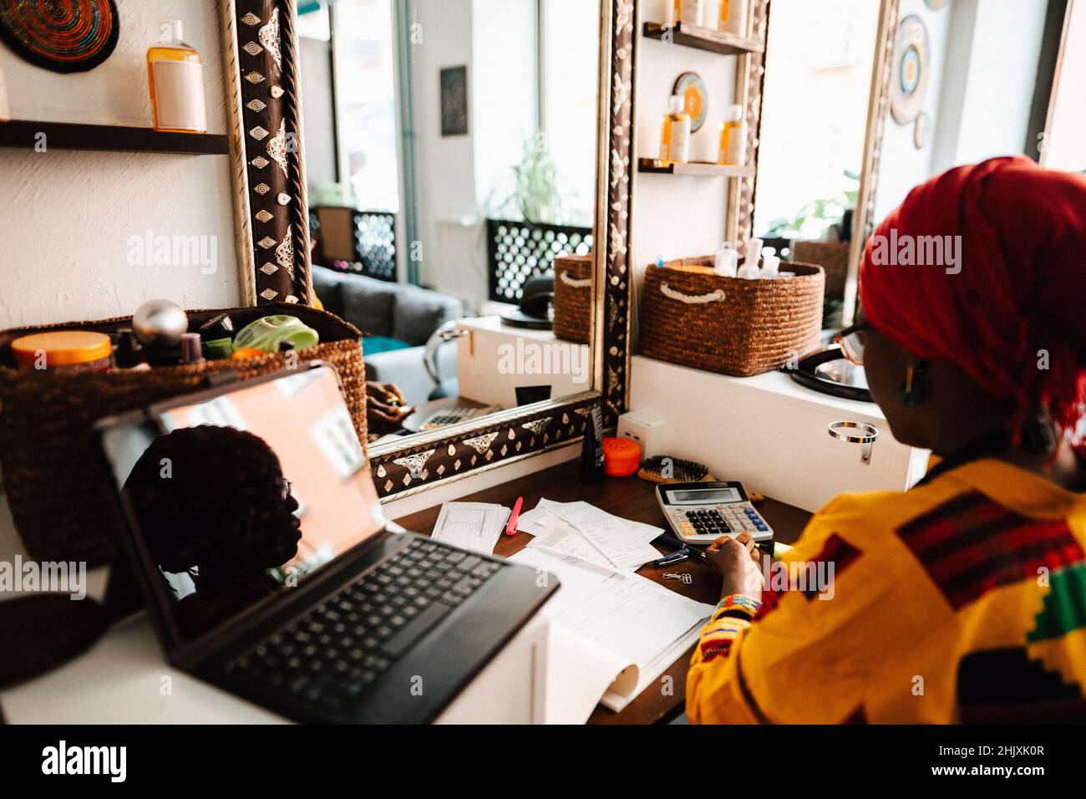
**Camera-to-laptop keyboard seen at (365, 625) range in centimetres?**
65.3 cm

**In three-dimensional space, how far apart are the laptop keyboard seen at (365, 625) and the spot at pixel (139, 389) in centimetres?**
27.0 cm

**Which one's nearer, the laptop seen at (300, 559) or the calculator seen at (712, 512)?**
the laptop

